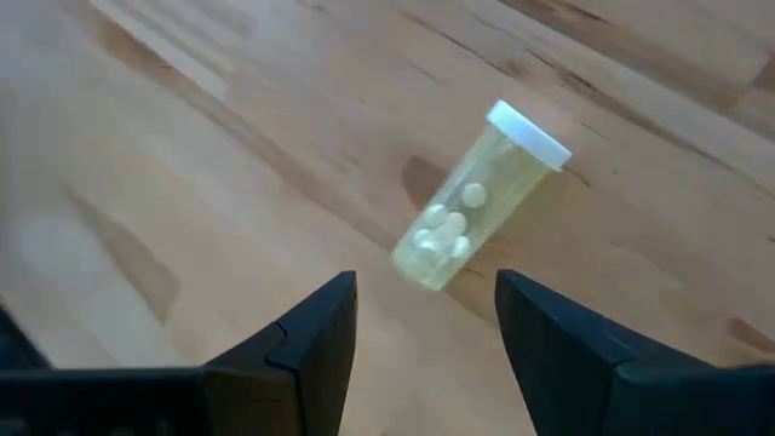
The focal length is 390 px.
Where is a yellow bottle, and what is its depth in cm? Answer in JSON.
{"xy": [515, 155], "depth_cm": 12.3}
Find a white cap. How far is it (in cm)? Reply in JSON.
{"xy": [517, 127], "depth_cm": 11.7}
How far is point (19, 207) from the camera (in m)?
0.257
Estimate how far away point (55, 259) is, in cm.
24.9
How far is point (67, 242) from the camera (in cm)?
24.1
